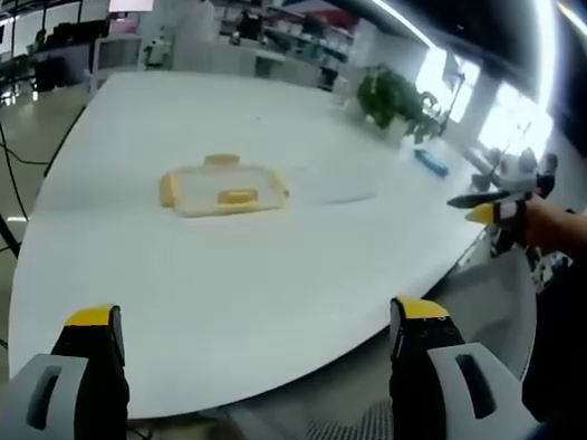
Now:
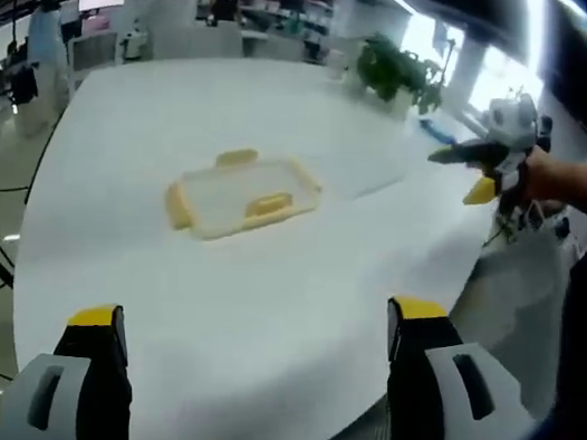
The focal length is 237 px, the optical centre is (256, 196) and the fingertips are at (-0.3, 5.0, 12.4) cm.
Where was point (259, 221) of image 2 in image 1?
[229, 209]
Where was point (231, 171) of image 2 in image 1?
[217, 170]
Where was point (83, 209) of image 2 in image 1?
[91, 184]
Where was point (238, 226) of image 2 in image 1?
[211, 210]
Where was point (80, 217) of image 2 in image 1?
[89, 189]
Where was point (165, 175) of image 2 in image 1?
[162, 166]
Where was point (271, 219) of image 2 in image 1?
[240, 209]
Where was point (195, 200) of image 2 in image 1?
[181, 188]
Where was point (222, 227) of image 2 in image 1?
[199, 210]
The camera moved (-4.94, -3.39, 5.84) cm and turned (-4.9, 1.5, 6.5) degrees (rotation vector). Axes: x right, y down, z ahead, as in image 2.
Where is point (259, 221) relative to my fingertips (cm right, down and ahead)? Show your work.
Same point in image 1: (229, 209)
Lens distortion: small
Corrected for the turn = (229, 209) rotated by (4.9, -1.5, -6.5) degrees = (223, 192)
Parallax in x = 223 - 259 = -36 px
Pixels from centre = 223 - 256 = -33 px
Depth = (focal length × move right - pixels from centre × move ahead) / parallax = (237 × (-4.94) - (-33) × 5.84) / (-36) = (-1170.78 - (-192.72)) / (-36) = -978.06 / (-36) = 27.2 cm
Right of the camera = (x - centre x) × depth / focal length = (259 - 256) × 27.2 / 237 = 0.3 cm
Down from the camera = (y - centre y) × depth / focal length = (221 - 196) × 27.2 / 237 = 2.9 cm
From the fingertips = (right, down, depth) - fingertips = (0.3, 2.9, 27.2) - (-0.3, 5.0, 12.4) = (0.6, -2.1, 14.8) cm
Between the fingers? no
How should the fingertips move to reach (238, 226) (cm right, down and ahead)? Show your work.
Same point in image 1: (211, 210)
Lens distortion: small
Corrected for the turn = (211, 210) rotated by (4.9, -1.5, -6.5) degrees = (205, 195)
Parallax in x = 205 - 238 = -33 px
Pixels from centre = 205 - 256 = -51 px
Depth = (focal length × move right - pixels from centre × move ahead) / parallax = (237 × (-4.94) - (-51) × 5.84) / (-33) = (-1170.78 - (-297.84)) / (-33) = -872.94 / (-33) = 26.5 cm
Right of the camera = (x - centre x) × depth / focal length = (238 - 256) × 26.5 / 237 = -2.0 cm
Down from the camera = (y - centre y) × depth / focal length = (226 - 196) × 26.5 / 237 = 3.4 cm
From the fingertips = (right, down, depth) - fingertips = (-2.0, 3.4, 26.5) - (-0.3, 5.0, 12.4) = (-1.7, -1.6, 14.1) cm
Between the fingers? no
